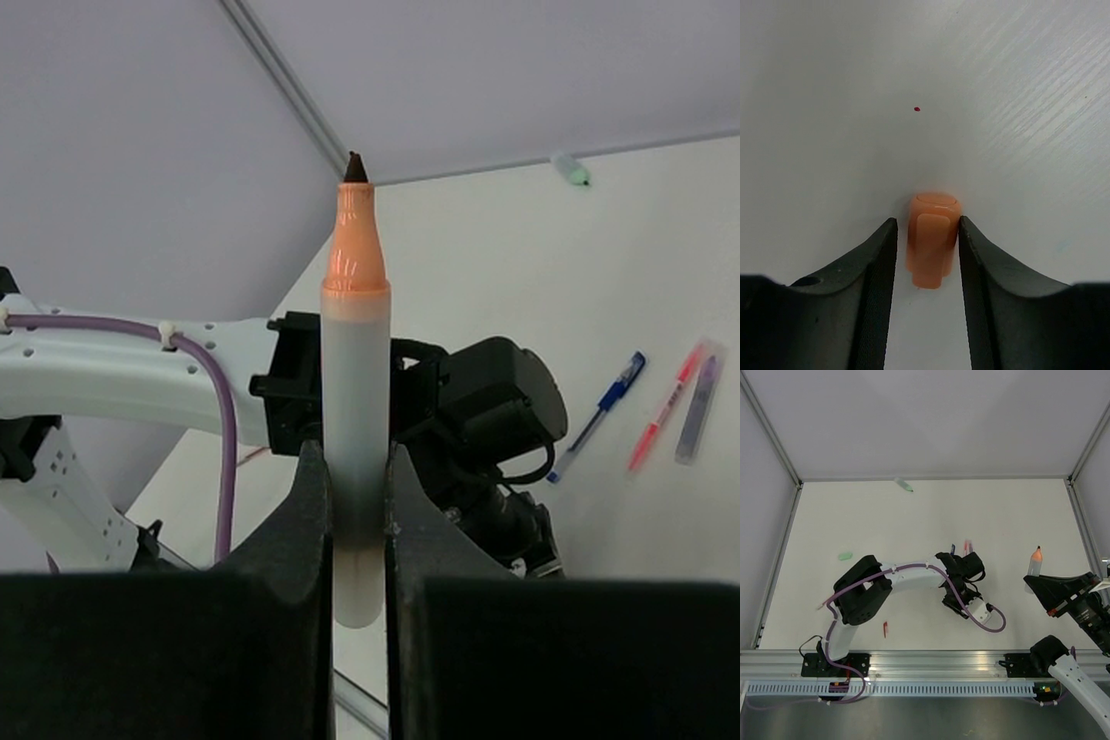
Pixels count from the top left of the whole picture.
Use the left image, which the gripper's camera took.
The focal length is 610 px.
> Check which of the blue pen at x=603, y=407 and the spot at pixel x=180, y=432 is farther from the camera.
spot at pixel x=180, y=432
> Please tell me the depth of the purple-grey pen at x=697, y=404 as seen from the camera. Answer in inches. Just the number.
19.7
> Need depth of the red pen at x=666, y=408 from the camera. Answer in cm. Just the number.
51.3
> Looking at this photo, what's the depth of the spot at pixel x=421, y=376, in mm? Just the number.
358
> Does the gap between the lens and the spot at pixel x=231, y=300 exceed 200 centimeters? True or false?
False.
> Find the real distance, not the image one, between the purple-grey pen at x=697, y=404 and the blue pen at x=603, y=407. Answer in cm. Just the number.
7.8
